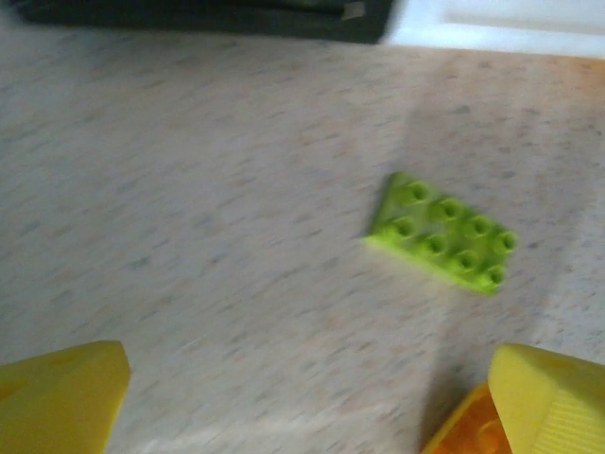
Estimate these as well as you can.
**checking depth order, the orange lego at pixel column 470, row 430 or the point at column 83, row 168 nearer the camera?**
The point at column 83, row 168

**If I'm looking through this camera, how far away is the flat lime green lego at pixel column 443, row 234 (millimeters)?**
154 mm

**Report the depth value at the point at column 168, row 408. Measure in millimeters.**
135 mm

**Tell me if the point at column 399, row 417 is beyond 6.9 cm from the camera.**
Yep

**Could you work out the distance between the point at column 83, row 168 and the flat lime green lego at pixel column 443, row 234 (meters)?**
0.142 m

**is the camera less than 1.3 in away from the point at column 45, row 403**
Nope

